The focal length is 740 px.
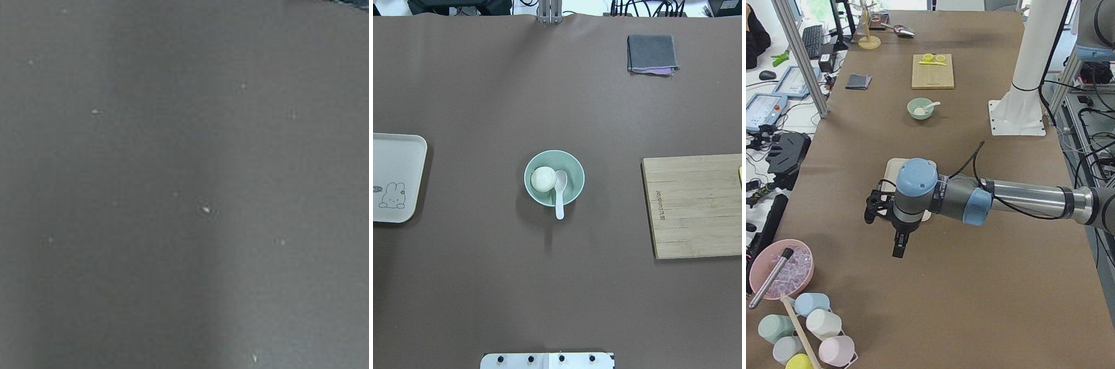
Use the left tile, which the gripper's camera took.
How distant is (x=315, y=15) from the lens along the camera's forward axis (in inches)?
13.06

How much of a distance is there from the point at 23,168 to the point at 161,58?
0.270ft

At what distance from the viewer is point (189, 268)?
0.35 meters

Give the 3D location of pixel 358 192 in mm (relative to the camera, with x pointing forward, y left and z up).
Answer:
(335, -79, -4)

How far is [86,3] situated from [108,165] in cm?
7.6

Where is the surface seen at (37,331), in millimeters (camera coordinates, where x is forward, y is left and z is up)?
(358, 67, -67)

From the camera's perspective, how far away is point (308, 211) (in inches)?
13.33

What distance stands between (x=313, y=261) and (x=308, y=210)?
0.02m

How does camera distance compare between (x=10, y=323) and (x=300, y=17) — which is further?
(x=10, y=323)

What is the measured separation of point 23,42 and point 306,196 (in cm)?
15.0

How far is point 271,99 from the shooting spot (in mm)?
337

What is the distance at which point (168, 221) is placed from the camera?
34.7cm

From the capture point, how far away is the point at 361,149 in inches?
13.14

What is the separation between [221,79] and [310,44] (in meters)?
0.04

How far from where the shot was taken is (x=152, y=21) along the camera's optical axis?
34.1 cm

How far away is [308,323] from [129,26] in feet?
0.52

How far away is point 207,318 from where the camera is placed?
0.35 metres

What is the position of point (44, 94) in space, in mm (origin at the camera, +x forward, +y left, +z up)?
(350, 65, 42)

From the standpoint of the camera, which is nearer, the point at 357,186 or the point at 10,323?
the point at 357,186

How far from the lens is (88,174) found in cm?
35.0
